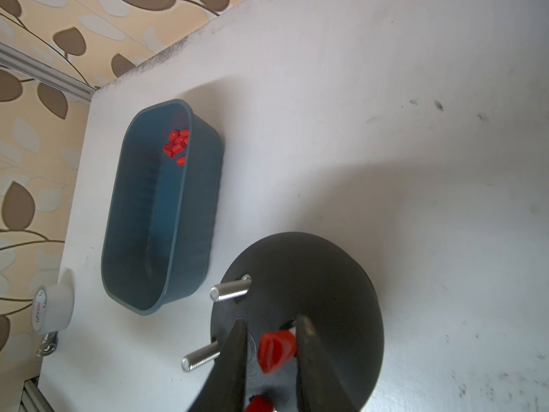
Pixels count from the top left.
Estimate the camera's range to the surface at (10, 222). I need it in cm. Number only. 55
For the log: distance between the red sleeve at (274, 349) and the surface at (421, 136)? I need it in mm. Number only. 199
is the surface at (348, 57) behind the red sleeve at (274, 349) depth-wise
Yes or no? Yes
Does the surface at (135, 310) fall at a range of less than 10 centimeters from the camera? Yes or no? No
